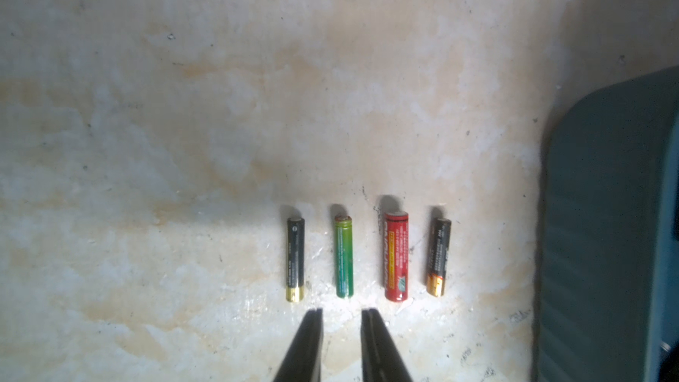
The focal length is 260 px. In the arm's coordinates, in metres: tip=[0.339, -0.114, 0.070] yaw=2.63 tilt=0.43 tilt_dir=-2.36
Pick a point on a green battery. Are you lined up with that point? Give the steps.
Green battery: pixel (343, 222)
Going straight down, the gripper lands at: (338, 268)
Gap right in the picture ~ 0.002 m
Gap up in the picture ~ 0.024 m
Picture right, in the arm's axes = (cos(yaw), sin(yaw)) = (cos(2.63), sin(2.63)) = (-0.872, 0.490)
Picture up, in the arm's axes = (-sin(yaw), cos(yaw)) = (-0.490, -0.872)
Move = gap right * picture right + gap up * picture up = 0.002 * (-0.872, 0.490) + 0.024 * (-0.490, -0.872) = (-0.014, -0.020) m
New position = tip + move = (0.339, -0.114) + (-0.014, -0.020) = (0.325, -0.134) m
Distance to move = sqrt((-0.014)**2 + (-0.020)**2) = 0.024 m
Lined up (within 0.02 m)? 0.024 >= 0.02, so no
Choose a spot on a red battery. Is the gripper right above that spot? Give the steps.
Red battery: pixel (396, 219)
Going straight down, the gripper lands at: (338, 268)
Gap right in the picture ~ 0.031 m
Gap up in the picture ~ 0.026 m
Picture right, in the arm's axes = (cos(yaw), sin(yaw)) = (cos(2.63), sin(2.63)) = (-0.872, 0.490)
Picture up, in the arm's axes = (-sin(yaw), cos(yaw)) = (-0.490, -0.872)
Move = gap right * picture right + gap up * picture up = 0.031 * (-0.872, 0.490) + 0.026 * (-0.490, -0.872) = (-0.040, -0.007) m
New position = tip + move = (0.339, -0.114) + (-0.040, -0.007) = (0.299, -0.121) m
Distance to move = sqrt((-0.040)**2 + (-0.007)**2) = 0.041 m
Lined up (within 0.02 m)? 0.041 >= 0.02, so no
